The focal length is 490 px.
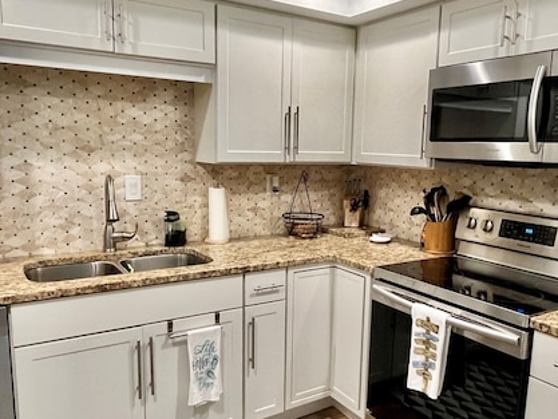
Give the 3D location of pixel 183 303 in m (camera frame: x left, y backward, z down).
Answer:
(0.41, -2.15, 0.41)

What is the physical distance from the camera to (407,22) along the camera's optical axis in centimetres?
251

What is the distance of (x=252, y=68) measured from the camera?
2576mm

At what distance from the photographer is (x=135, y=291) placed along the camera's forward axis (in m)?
2.04

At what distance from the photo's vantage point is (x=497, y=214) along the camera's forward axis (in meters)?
2.37

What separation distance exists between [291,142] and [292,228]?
521 mm

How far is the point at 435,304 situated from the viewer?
6.24 ft

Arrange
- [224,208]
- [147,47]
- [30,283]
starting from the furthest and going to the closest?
[224,208] > [147,47] > [30,283]

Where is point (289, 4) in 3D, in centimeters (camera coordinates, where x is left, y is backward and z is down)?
(-6, -250, -102)

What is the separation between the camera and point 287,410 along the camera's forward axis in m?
2.52

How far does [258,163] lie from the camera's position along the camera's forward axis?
284 cm

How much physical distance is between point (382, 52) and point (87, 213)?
5.76 ft

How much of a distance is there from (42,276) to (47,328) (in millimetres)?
507

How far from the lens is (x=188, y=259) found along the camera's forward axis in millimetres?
2617

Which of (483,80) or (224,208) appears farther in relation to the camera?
(224,208)

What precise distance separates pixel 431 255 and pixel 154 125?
1.61 meters

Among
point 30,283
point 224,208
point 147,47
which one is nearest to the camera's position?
point 30,283

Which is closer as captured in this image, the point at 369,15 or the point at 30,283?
the point at 30,283

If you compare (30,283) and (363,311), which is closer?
(30,283)

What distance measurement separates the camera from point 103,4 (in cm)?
219

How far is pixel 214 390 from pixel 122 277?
2.16 ft

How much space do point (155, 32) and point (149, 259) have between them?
3.57 ft

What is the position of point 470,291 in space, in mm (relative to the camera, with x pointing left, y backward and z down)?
(-756, -1886, 323)
